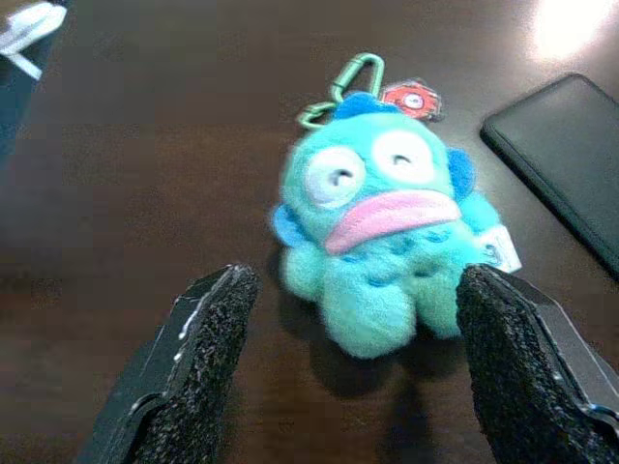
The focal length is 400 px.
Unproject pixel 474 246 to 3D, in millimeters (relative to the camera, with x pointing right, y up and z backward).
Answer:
(51, -5, -125)

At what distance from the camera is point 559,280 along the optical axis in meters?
0.152

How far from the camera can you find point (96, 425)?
0.210 feet

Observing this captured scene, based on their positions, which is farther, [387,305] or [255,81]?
[255,81]

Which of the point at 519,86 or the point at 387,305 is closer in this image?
the point at 387,305

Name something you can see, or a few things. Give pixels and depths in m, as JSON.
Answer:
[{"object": "plush keychain", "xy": [382, 226], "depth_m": 0.123}]

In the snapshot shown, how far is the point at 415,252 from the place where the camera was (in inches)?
4.86

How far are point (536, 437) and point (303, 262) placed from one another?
83 mm

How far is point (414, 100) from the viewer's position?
8.26 inches

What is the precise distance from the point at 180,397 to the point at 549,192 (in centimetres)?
16.7

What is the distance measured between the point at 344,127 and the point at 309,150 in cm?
1.6

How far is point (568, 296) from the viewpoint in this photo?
14.9 centimetres

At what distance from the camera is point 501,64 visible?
0.706 feet

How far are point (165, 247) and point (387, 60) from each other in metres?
0.159

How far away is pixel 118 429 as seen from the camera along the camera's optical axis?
6.2cm

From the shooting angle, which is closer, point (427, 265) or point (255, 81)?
point (427, 265)

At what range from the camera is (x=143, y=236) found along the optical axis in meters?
0.183

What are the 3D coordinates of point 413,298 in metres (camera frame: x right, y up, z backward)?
(0.032, -0.021, -0.125)
